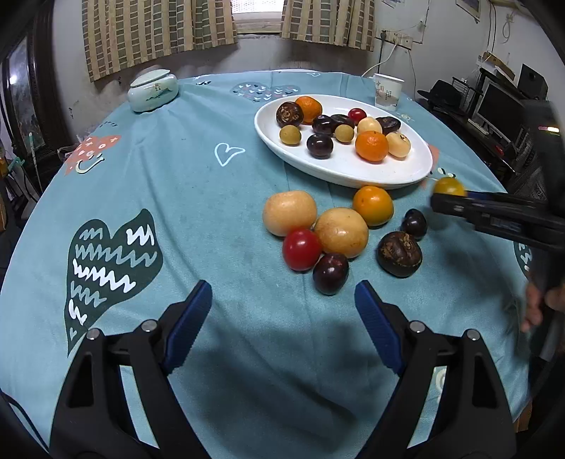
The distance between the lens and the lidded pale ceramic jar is 36 centimeters.
